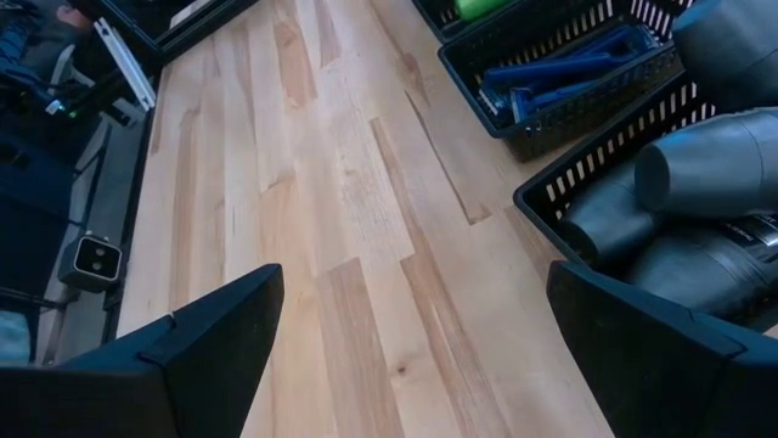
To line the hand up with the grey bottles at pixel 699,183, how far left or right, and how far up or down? 117 millimeters right, then 13 millimeters up
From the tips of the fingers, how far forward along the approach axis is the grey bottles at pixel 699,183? 60 millimeters
